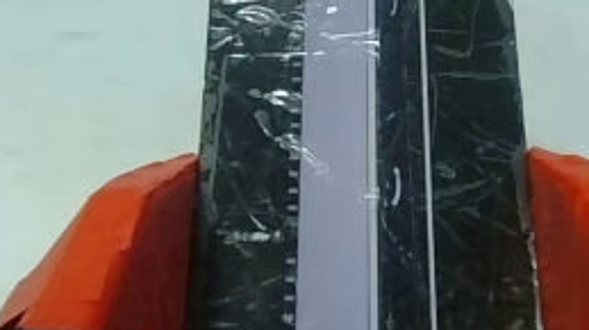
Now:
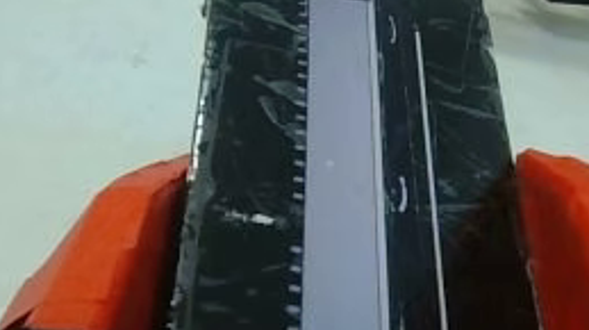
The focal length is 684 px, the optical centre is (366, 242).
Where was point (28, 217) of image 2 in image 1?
out of view
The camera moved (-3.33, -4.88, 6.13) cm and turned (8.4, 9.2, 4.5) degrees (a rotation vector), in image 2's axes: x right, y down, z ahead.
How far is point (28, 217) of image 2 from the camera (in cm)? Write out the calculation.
Match in image 1: out of view, so can't triangulate
Depth by eye ≈ 15.0 cm
